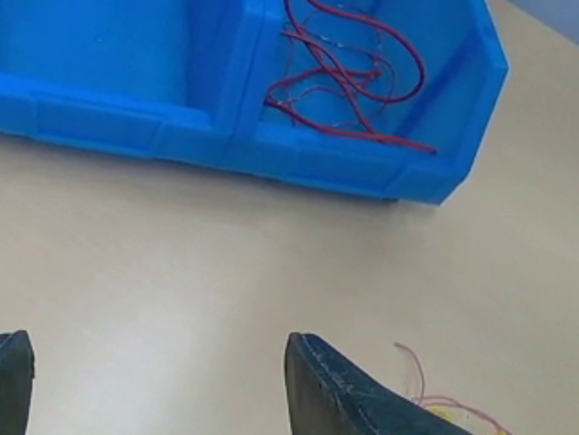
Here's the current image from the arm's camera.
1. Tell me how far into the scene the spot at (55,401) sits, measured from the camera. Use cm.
33.3
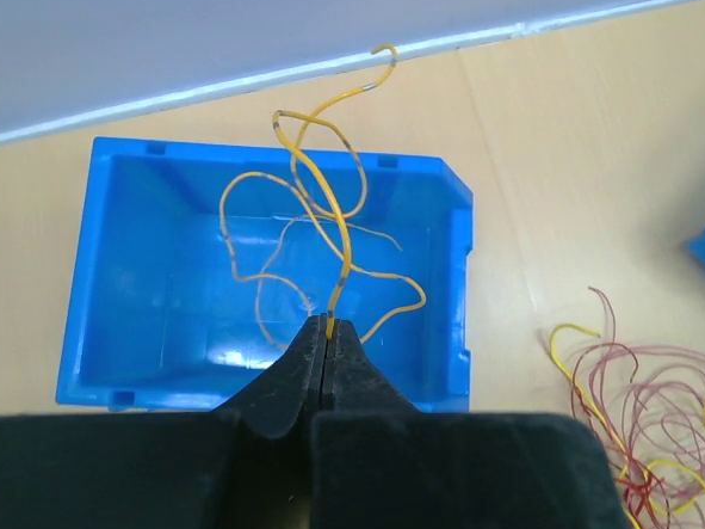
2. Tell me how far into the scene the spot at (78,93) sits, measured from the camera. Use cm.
36.5
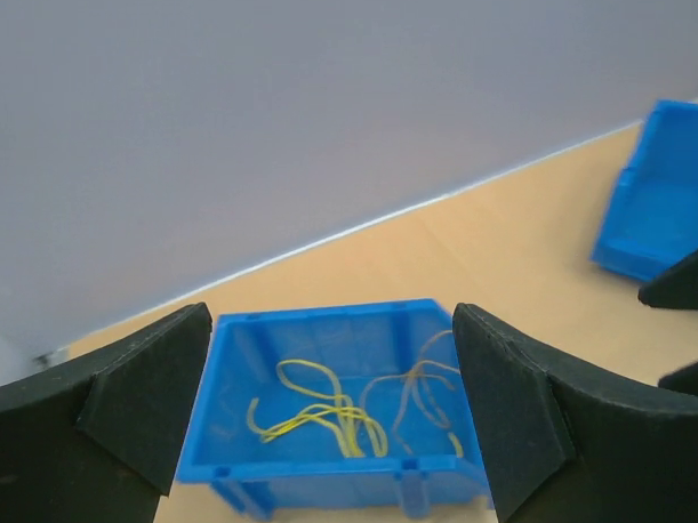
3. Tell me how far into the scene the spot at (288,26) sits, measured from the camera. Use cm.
44.4
